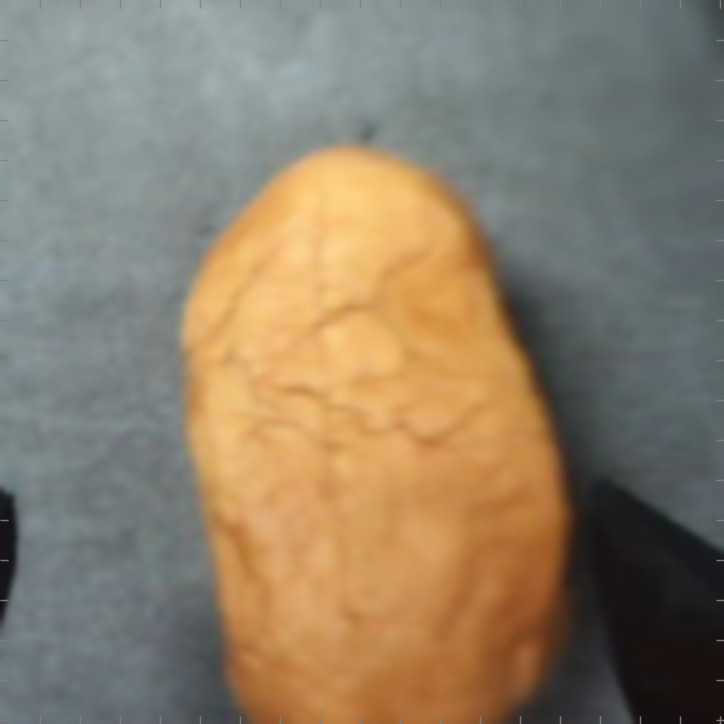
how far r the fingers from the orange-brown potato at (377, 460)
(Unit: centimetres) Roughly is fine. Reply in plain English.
From the fingertips, the distance to the orange-brown potato at (377, 460) comes to 1 centimetre.
